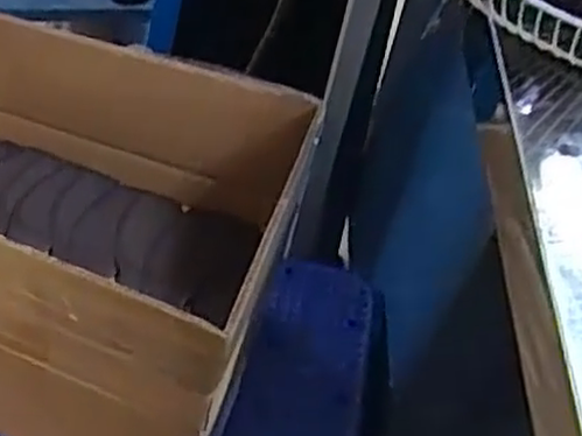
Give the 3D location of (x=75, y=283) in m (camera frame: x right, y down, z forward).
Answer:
(-0.173, 0.053, 0.613)

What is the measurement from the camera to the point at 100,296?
0.611m

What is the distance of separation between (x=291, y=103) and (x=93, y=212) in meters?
0.266

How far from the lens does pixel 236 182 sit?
3.004 ft

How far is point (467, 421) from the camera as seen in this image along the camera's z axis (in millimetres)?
1030

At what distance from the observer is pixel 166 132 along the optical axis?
901 mm

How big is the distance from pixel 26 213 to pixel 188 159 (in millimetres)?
201

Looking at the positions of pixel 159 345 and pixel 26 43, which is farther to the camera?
pixel 26 43

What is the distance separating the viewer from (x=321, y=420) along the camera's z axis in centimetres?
100.6

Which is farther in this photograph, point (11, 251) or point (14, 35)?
point (14, 35)

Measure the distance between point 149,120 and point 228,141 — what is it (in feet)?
0.307

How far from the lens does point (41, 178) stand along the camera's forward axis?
941mm

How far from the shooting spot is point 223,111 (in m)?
0.845

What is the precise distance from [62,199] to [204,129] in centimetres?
19.2

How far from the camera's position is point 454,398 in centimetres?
103.8

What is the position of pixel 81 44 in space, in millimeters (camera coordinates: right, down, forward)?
(-222, -186, 809)

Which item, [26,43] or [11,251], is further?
[26,43]

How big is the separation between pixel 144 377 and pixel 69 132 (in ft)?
1.274

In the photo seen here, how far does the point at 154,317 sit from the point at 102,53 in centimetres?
34.1

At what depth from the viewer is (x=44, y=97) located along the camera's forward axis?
0.898 meters

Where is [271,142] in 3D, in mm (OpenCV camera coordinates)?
(-27, -80, 858)
